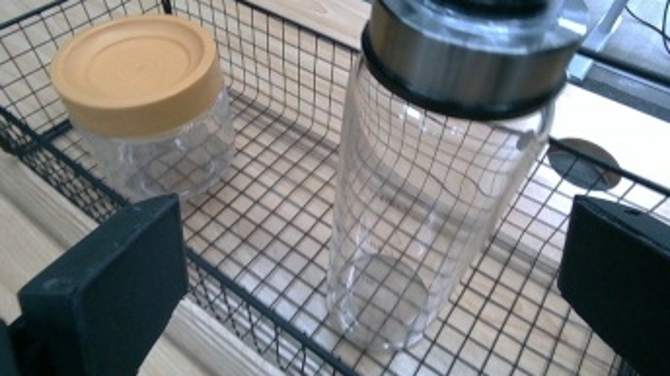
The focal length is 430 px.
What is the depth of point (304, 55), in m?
0.361
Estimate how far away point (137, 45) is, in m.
0.224
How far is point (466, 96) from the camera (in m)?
0.090
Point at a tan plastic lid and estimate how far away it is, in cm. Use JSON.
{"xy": [135, 69], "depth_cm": 21.3}
